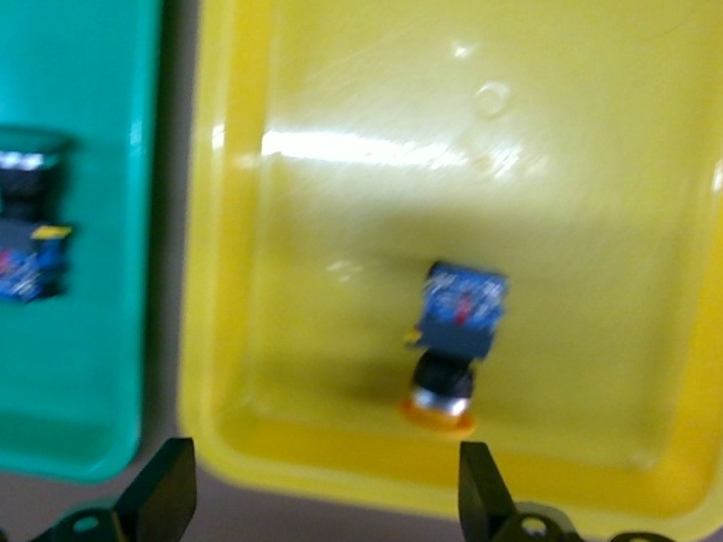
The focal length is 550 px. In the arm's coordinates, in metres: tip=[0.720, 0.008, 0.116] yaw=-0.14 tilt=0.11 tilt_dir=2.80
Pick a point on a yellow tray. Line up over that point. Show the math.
Yellow tray: pixel (546, 94)
Going straight down, the gripper lands at: (368, 358)
Gap right in the image: about 0.086 m
Gap up in the image: about 0.128 m
Image right, in the arm's axes = (cos(yaw), sin(yaw)) = (cos(-0.14), sin(-0.14)) = (0.990, -0.140)
Image up, in the arm's axes = (-sin(yaw), cos(yaw)) = (0.140, 0.990)
Move = gap right * image right + gap up * image up = 0.086 * (0.990, -0.140) + 0.128 * (0.140, 0.990) = (0.103, 0.115) m
New position = tip + move = (0.720, 0.008) + (0.103, 0.115) = (0.823, 0.123) m
Length of the move = sqrt(0.103^2 + 0.115^2) = 0.154 m
Lined up before the move (within 0.02 m)? 0.154 >= 0.02, so no
